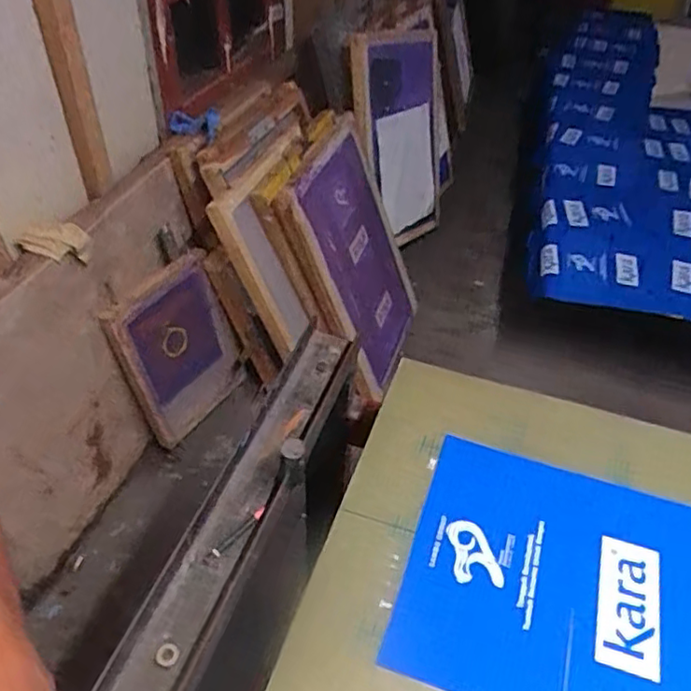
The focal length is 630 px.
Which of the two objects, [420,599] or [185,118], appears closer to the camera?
[420,599]

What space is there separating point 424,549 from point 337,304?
91.2 cm

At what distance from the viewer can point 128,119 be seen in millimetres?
1341

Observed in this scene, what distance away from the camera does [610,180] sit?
2066mm

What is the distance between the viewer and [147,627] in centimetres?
52.5

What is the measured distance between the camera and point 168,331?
4.643 ft

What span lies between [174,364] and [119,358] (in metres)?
0.12

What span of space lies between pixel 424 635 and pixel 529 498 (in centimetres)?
17.8

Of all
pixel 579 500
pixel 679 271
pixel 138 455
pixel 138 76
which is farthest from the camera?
pixel 679 271

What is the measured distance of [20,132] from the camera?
1090 mm

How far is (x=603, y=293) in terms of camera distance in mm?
1770

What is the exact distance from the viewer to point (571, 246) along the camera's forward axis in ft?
6.33

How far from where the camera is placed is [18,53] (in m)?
1.03

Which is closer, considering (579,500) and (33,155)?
(579,500)

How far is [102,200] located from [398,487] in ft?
3.07

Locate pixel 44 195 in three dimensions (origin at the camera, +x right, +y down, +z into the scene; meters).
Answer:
(-0.551, -0.274, 1.156)

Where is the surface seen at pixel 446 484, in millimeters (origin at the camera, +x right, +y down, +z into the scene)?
(104, 142, 648)

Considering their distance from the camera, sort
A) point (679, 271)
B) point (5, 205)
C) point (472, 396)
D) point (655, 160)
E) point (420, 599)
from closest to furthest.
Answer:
point (420, 599) → point (472, 396) → point (5, 205) → point (679, 271) → point (655, 160)

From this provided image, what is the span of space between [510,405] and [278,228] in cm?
80.0

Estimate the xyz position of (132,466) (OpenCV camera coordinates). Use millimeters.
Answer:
(-517, 293, 1530)

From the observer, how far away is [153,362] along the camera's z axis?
141.1 cm

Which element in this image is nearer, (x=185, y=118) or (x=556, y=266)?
(x=185, y=118)

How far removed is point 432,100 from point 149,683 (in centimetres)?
166.1
